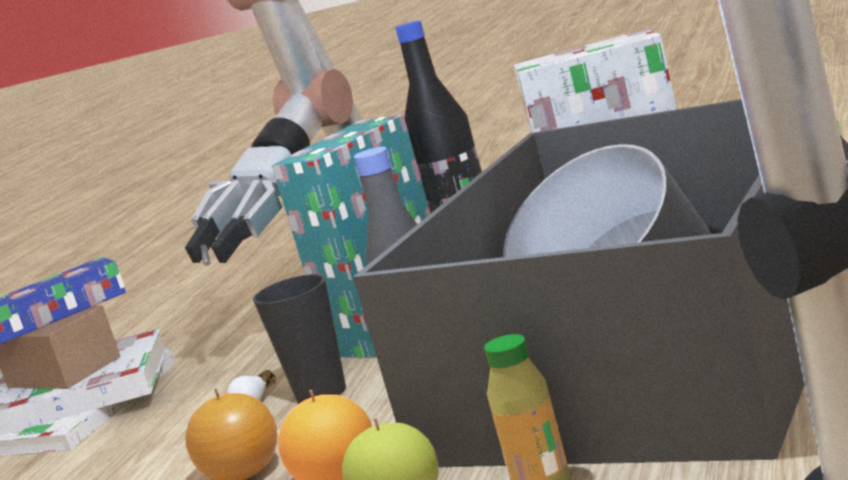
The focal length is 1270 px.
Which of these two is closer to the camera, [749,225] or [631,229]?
[749,225]

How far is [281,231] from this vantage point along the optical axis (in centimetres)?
195.1

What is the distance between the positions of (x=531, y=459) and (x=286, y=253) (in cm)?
94.2

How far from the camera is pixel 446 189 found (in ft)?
4.667

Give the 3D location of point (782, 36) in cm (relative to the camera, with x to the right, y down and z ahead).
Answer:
(19.4, -11.0, 68.7)

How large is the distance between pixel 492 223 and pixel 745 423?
15.03 inches

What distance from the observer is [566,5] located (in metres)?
3.682

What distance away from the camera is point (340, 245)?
127.9 centimetres

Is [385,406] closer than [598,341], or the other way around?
[598,341]

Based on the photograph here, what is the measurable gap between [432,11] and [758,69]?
12.832 ft

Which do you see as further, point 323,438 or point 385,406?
point 385,406

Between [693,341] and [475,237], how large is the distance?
1.070 ft

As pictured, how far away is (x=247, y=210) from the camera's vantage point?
4.378 feet

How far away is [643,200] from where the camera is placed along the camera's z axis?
48.29 inches

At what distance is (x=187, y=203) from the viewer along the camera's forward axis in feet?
7.742

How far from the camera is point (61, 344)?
133.2 cm

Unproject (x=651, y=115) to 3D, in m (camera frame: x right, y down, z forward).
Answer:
(0.226, -0.124, 1.262)
